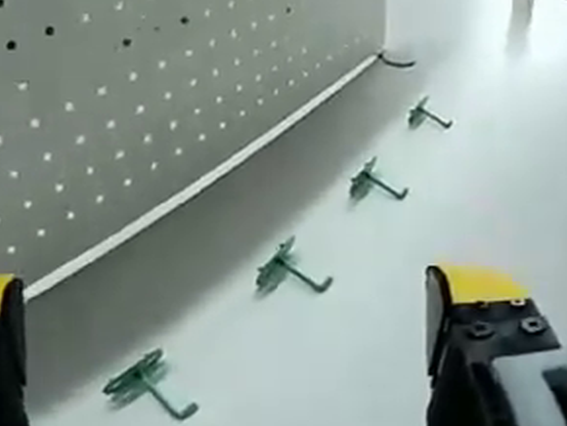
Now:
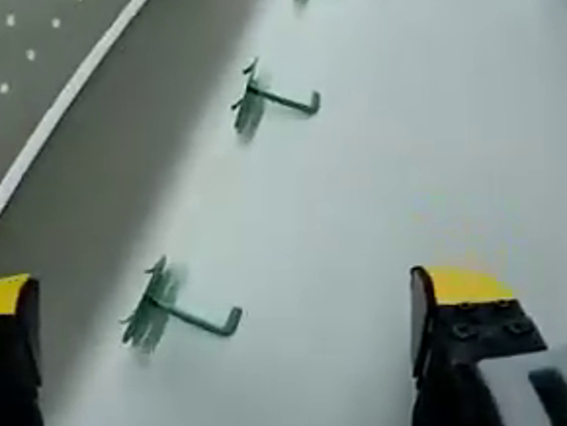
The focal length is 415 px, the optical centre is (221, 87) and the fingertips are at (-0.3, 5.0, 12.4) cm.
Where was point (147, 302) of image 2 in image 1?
[134, 373]
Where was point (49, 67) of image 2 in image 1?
[138, 196]
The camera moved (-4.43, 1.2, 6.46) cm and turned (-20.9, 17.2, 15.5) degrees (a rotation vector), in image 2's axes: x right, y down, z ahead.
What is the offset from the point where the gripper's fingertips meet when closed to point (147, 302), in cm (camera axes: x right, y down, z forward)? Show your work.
In image 1: (134, 373)
Lens distortion: too large to triangulate
Depth ~ 15.9 cm
Right of the camera ~ -3.2 cm
Down from the camera ~ 9.3 cm
From the fingertips = (right, down, depth) - fingertips = (-3.2, 9.3, 15.9) - (-0.3, 5.0, 12.4) = (-2.9, 4.3, 3.5) cm
Between the fingers? no
